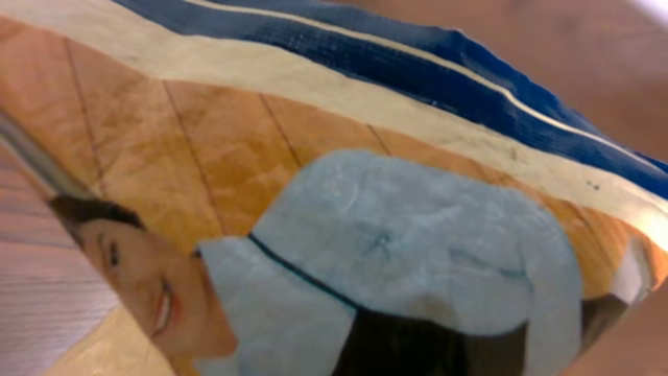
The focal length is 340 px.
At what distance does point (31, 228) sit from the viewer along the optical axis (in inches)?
6.93

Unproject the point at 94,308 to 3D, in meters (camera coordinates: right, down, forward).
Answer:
(-0.138, 0.068, 0.191)

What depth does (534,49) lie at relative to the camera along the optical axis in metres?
0.352

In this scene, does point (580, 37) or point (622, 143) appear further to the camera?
point (622, 143)

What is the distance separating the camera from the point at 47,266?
0.180m

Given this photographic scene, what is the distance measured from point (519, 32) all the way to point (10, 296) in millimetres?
445

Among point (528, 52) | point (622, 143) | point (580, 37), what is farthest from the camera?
point (622, 143)

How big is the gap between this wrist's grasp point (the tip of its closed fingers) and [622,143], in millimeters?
526

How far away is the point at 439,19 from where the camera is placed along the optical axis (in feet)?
0.956

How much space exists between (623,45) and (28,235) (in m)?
0.624

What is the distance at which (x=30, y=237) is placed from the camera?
176mm

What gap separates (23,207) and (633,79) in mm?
640

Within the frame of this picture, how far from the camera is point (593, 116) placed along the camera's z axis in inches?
16.11

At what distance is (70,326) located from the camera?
0.186 meters

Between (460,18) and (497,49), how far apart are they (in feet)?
0.174

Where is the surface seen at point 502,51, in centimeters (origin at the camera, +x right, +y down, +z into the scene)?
(16.3, -13.5, 33.0)

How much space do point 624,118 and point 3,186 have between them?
62.1 cm

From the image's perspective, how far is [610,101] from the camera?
42.5 cm

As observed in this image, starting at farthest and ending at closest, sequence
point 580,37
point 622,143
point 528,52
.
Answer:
point 622,143, point 580,37, point 528,52

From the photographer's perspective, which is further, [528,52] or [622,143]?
[622,143]

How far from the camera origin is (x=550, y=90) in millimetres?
367

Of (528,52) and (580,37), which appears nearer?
(528,52)

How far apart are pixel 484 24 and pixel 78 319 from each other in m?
0.387

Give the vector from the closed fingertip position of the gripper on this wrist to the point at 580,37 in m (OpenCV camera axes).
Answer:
(0.284, -0.210, 0.293)

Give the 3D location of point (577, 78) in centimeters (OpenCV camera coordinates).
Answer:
(28.0, -12.8, 39.0)
